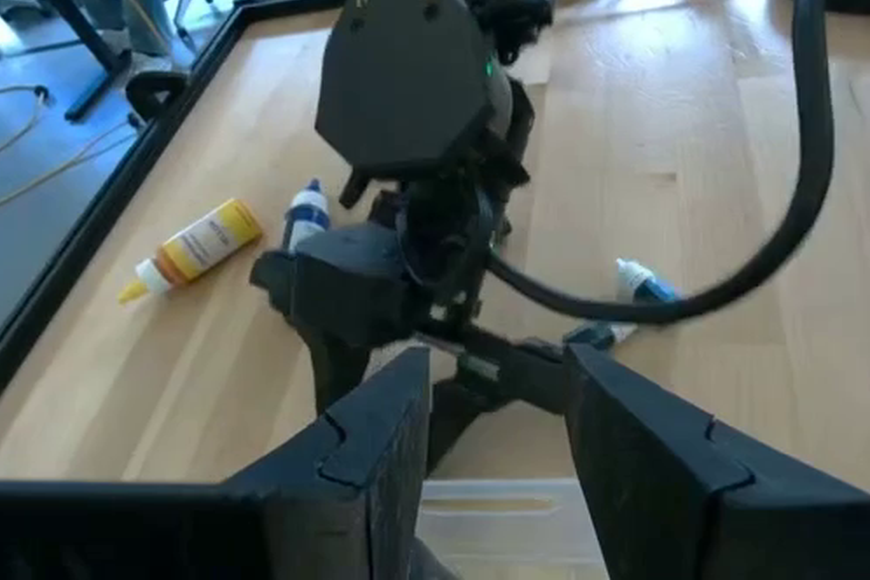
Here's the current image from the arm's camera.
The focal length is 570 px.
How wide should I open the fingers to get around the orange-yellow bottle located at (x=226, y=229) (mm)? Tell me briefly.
The orange-yellow bottle located at (x=226, y=229) measures 34 millimetres across.

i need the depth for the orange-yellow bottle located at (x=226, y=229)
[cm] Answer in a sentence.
Seen from the camera, the orange-yellow bottle located at (x=226, y=229) lies at a depth of 43.4 centimetres.

